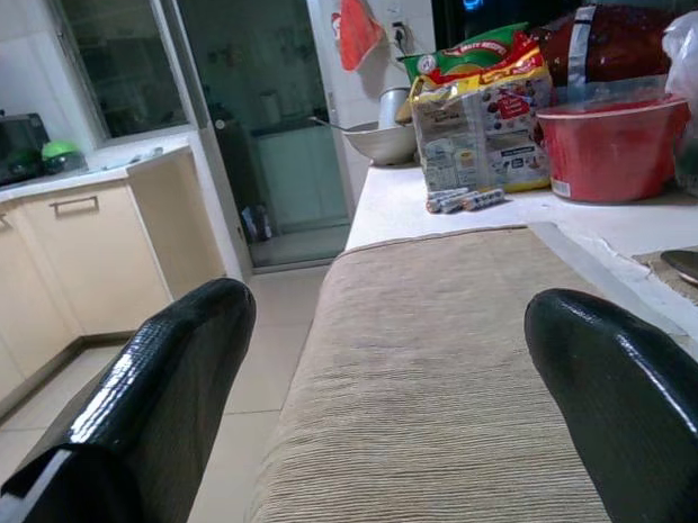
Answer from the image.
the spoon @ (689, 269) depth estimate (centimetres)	26.2
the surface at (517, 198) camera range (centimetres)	48.0
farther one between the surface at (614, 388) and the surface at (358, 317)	surface at (358, 317)
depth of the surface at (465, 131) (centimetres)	48.8
